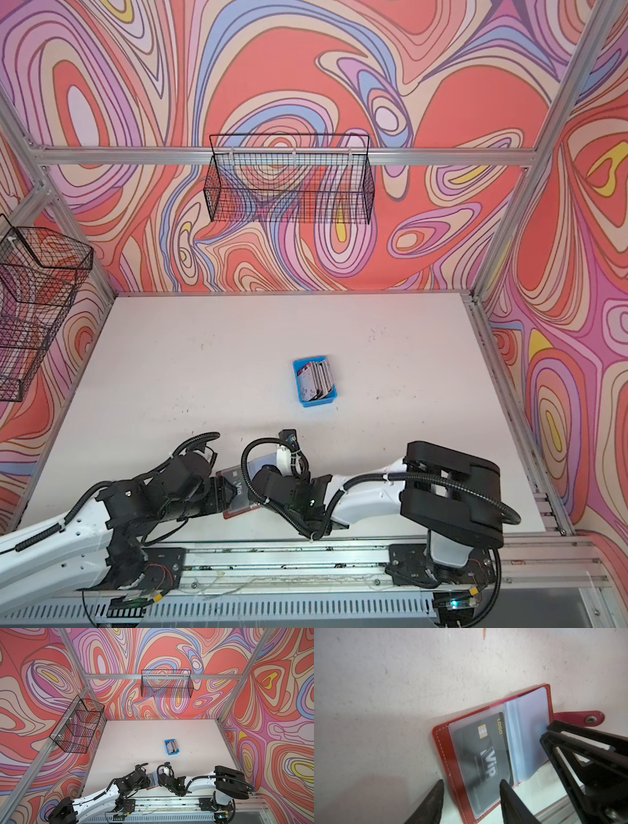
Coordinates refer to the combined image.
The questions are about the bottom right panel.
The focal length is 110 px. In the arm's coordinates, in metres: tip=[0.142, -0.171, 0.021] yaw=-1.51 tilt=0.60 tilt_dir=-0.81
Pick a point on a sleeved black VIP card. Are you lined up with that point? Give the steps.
Sleeved black VIP card: at (483, 754)
Spot straight below the gripper: (468, 783)
Gap right in the picture ≈ 0.016 m
Gap up in the picture ≈ 0.022 m
Picture right, in the arm's axes = (cos(yaw), sin(yaw)) = (cos(-1.51), sin(-1.51)) = (0.061, -0.998)
Picture up, in the arm's axes = (-sin(yaw), cos(yaw)) = (0.998, 0.061)
Move = gap right · picture right + gap up · picture up = 0.016 · (0.061, -0.998) + 0.022 · (0.998, 0.061) = (0.023, -0.015) m
Goal = tip + move = (0.142, -0.171) + (0.023, -0.015) = (0.165, -0.186) m
Distance to move = √(0.023² + (-0.015)²) = 0.027 m
Lined up (within 0.02 m)? 0.027 ≥ 0.02, so no
